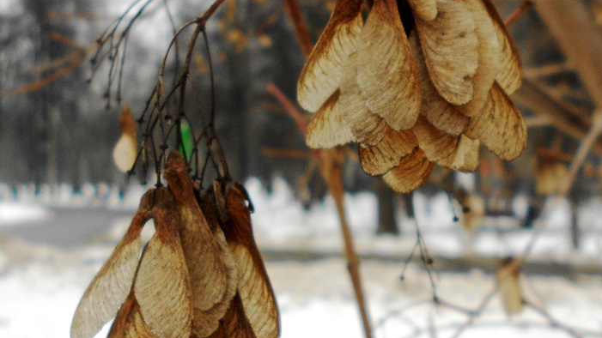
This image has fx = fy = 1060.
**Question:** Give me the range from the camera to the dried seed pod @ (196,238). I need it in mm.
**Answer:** 194mm.

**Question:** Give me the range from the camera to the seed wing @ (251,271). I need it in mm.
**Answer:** 197mm.

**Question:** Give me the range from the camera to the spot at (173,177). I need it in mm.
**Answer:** 196mm.

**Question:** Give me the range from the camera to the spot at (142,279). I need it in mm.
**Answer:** 190mm.

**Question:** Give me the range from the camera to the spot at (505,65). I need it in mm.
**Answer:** 183mm.

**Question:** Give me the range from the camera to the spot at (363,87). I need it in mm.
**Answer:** 173mm.

